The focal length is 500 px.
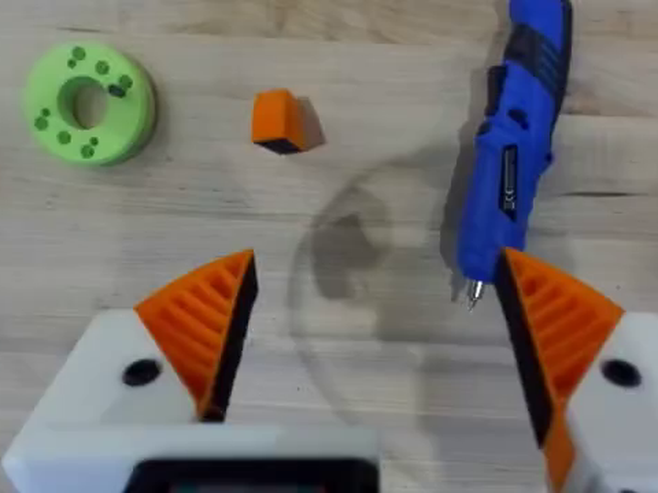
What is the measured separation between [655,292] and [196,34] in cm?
39.9

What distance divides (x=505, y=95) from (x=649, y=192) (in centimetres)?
14.0

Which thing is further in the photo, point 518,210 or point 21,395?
point 21,395

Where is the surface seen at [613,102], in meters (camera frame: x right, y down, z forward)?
(0.212, -0.108, 0.357)

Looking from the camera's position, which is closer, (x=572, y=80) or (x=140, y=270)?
(x=572, y=80)

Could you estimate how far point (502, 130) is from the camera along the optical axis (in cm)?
32.9

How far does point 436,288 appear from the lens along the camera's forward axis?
15.03 inches

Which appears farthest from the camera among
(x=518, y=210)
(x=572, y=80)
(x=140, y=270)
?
(x=140, y=270)

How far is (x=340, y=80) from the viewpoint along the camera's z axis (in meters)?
0.374

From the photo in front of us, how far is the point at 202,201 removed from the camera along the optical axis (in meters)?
0.392

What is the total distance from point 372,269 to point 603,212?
18.1cm

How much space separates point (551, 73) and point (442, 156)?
0.094 meters

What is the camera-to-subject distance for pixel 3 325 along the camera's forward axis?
0.418 meters

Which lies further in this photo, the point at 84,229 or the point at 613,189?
the point at 84,229

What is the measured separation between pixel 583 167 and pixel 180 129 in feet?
1.002

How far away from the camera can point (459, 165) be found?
37.1 centimetres

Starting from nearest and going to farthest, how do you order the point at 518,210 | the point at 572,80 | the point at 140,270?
the point at 518,210
the point at 572,80
the point at 140,270

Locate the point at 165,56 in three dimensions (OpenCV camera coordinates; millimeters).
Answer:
(-122, -142, 384)

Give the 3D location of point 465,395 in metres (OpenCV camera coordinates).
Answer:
(0.107, 0.117, 0.388)

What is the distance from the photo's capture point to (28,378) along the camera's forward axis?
0.421 meters

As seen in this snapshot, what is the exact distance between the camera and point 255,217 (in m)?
0.390

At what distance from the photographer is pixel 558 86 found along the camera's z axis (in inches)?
12.89

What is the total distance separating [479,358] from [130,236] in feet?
0.936
